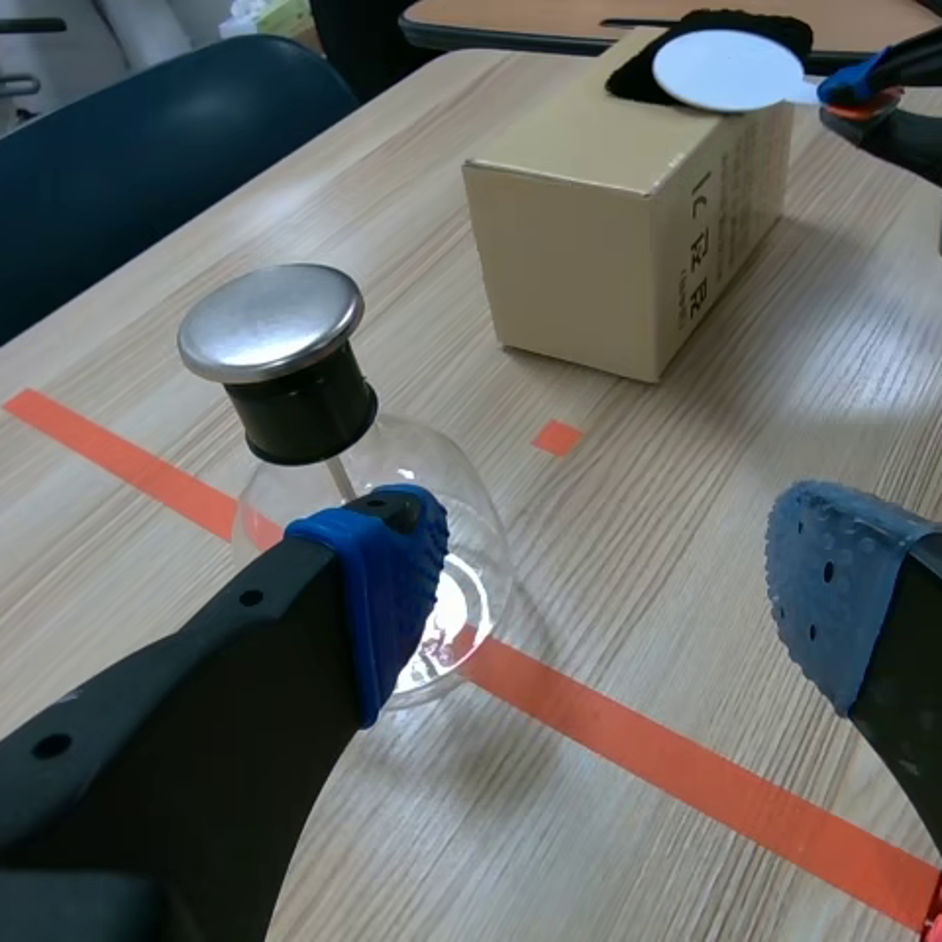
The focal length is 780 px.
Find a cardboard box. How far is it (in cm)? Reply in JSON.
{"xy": [621, 210], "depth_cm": 32.0}
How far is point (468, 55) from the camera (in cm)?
70.7
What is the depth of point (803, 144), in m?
0.513
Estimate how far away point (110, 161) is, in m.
0.571
